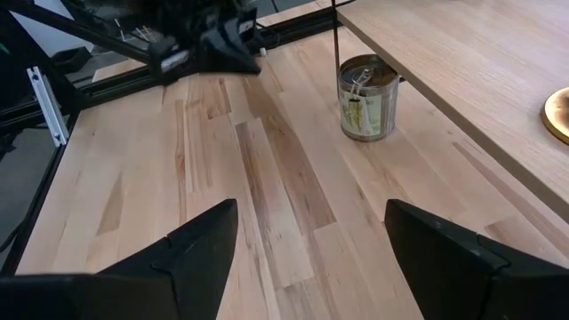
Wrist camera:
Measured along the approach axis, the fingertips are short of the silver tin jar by 26.6 cm.
